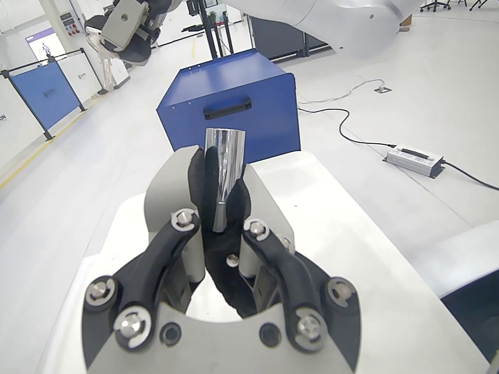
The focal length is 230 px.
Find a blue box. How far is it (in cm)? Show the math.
Pixel: (228, 103)
Opposite edges: (164, 130), (295, 94)
Span in pixels = sqrt((295 - 164)^2 + (130 - 94)^2) = 136 px
Real span: about 40.2 cm
Depth = focal length * real span / span in pixels = 230 * 40.2 / 136 = 68.0 cm
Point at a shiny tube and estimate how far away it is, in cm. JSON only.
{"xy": [225, 157], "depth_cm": 11.0}
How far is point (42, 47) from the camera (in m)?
4.831
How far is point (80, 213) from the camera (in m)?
1.805
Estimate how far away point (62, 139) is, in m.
3.660
